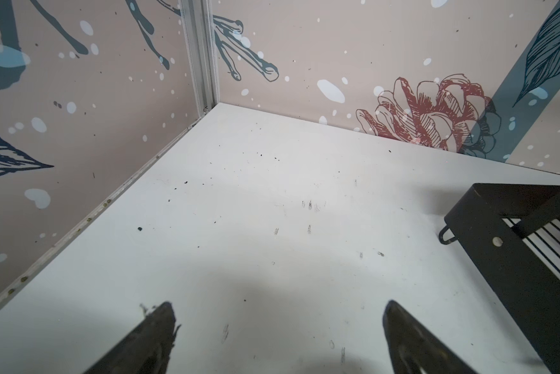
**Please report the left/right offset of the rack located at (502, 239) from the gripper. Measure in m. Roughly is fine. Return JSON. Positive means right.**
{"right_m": 0.20}

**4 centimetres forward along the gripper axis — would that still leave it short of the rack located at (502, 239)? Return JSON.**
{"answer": true}

